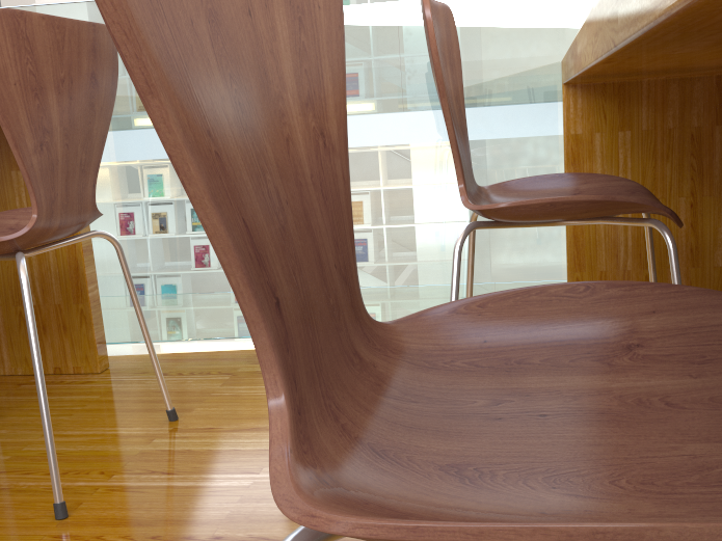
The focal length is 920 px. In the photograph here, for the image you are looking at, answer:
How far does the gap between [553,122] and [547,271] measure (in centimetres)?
33

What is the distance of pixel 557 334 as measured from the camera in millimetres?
608

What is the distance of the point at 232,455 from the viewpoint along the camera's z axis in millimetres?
1492

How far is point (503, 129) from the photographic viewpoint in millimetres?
1998

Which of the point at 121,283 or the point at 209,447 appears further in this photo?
the point at 121,283

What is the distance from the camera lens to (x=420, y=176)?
6.68 feet

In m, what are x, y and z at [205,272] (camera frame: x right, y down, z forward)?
(-0.36, 0.01, 2.13)

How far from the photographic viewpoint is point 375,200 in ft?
6.75

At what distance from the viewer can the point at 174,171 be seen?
209cm

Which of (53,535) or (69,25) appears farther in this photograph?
(69,25)

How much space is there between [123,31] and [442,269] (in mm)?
1784

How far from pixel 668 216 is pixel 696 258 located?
727mm

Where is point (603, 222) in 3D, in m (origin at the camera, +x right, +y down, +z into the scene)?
(0.36, -0.07, 1.37)

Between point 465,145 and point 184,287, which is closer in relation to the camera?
point 465,145

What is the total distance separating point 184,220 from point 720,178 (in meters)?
1.17

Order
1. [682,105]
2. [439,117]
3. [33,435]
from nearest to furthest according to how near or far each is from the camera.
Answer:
[33,435]
[682,105]
[439,117]

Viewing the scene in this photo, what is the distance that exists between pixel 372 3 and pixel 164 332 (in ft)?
2.88

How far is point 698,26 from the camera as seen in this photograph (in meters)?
0.38

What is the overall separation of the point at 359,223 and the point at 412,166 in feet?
0.57

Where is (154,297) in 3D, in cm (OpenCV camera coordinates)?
(-48, 6, 215)

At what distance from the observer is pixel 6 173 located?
201 centimetres

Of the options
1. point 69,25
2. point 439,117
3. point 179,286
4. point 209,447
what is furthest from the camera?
point 179,286

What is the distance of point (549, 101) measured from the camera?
198 centimetres
